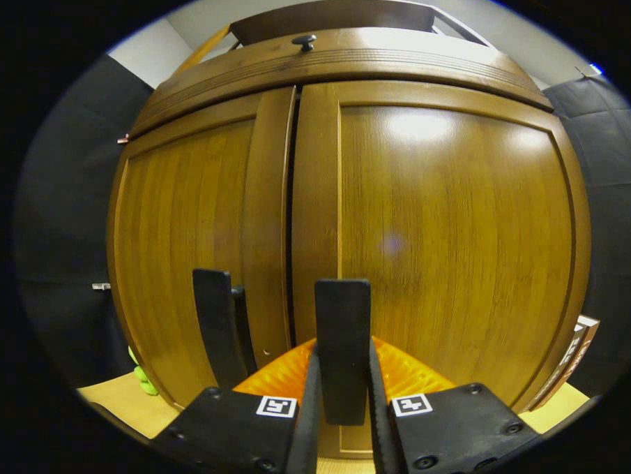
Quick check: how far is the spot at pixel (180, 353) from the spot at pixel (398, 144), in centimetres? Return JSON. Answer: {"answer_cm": 30.6}
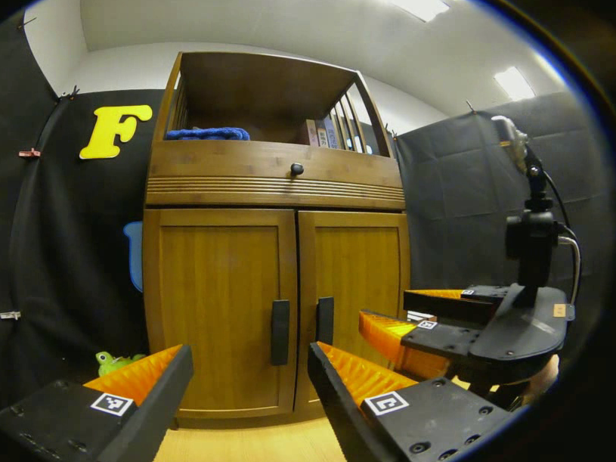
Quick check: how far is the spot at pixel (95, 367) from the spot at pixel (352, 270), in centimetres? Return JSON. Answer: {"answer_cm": 101.7}
